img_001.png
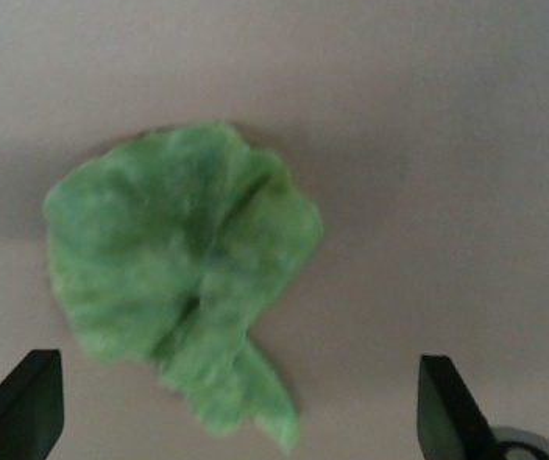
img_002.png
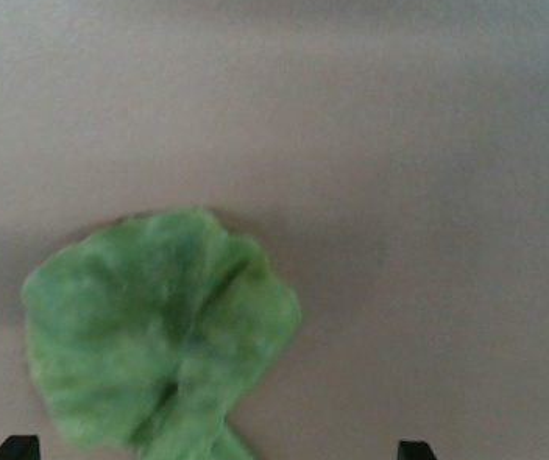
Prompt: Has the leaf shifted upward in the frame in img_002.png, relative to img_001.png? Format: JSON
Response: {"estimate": "no"}

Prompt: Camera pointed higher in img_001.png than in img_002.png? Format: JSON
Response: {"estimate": "no"}

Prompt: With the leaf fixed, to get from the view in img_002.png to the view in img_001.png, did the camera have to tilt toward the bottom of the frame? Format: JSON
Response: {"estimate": "yes"}

